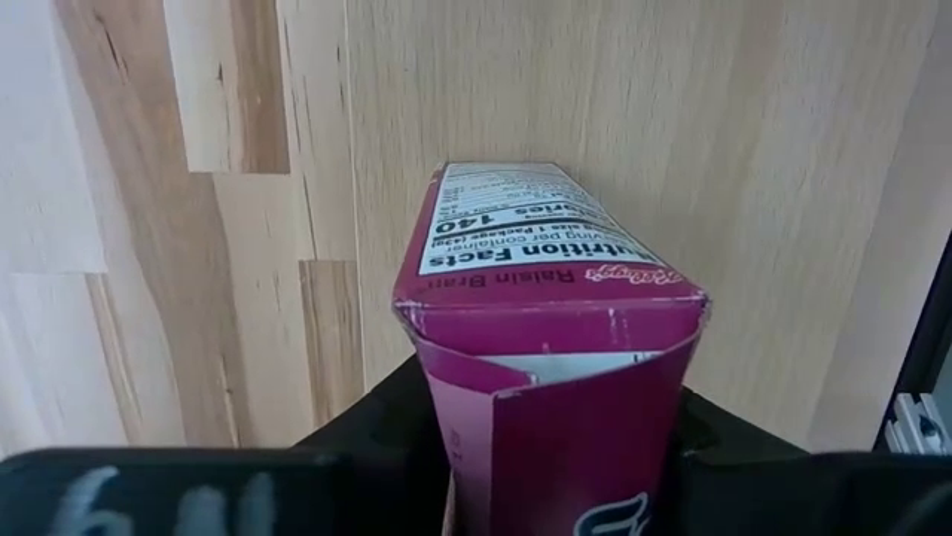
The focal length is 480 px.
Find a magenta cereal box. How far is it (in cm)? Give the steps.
Position in the image: (551, 350)
Edge pixels: (417, 349), (693, 349)
Apparent span = 693 - 417 = 276 px
Physical span ≈ 3.2 cm
Distance from the camera = focal length * physical span / apparent span = 480 * 3.2 / 276 = 5.6 cm
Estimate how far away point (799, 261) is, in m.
0.191
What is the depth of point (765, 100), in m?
0.169
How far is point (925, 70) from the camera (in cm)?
20.5
